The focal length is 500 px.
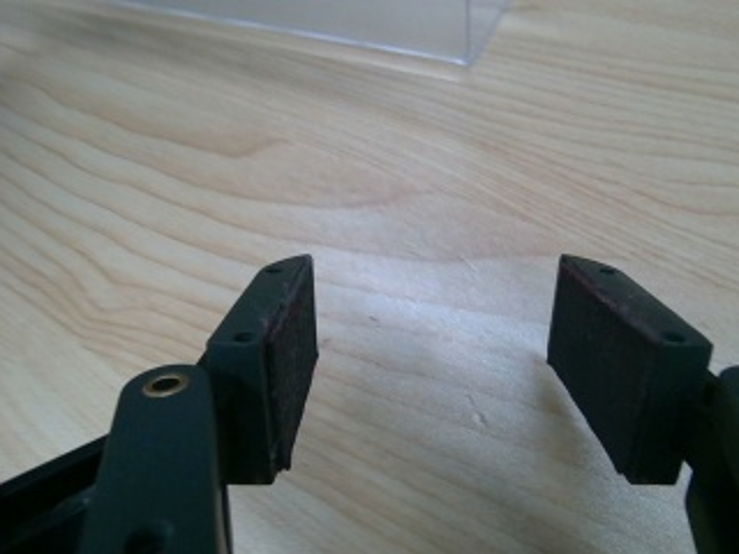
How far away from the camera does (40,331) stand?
5.74 inches

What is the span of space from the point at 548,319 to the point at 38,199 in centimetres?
16.8

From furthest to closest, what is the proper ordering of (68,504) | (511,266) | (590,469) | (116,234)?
(116,234), (511,266), (590,469), (68,504)

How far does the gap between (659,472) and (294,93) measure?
160mm

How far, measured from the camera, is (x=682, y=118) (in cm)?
14.8

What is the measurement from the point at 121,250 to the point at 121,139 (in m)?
0.051

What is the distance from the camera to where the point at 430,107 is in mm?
167

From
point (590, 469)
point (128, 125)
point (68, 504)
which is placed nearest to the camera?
point (68, 504)

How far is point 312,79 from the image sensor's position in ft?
0.601

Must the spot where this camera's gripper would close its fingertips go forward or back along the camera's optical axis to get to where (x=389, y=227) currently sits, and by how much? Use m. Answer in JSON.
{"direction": "forward", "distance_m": 0.033}

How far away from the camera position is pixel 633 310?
74 millimetres

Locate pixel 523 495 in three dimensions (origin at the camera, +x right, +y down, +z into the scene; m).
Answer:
(0.032, 0.046, 0.104)

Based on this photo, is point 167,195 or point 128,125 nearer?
point 167,195

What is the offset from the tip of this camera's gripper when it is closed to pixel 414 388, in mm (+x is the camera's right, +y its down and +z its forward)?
(-4, 20, 8)

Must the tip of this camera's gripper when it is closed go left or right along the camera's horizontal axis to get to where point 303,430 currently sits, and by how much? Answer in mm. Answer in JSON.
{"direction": "left", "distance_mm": 30}

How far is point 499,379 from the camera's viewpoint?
0.117 metres

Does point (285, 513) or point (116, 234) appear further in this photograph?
point (116, 234)

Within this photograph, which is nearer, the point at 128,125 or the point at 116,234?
the point at 116,234

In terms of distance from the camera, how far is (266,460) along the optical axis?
7.4 centimetres

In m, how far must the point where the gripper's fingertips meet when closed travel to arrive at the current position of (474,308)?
0.020

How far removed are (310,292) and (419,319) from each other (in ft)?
0.126

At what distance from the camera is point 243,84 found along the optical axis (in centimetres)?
18.7

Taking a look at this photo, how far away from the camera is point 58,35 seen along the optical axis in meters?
0.226

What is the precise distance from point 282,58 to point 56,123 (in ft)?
0.290

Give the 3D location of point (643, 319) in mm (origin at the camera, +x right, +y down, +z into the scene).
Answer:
(40, 6, 72)

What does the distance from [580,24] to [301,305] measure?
0.157 m

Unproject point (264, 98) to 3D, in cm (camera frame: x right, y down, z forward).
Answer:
(-3.7, -6.4, 18.2)
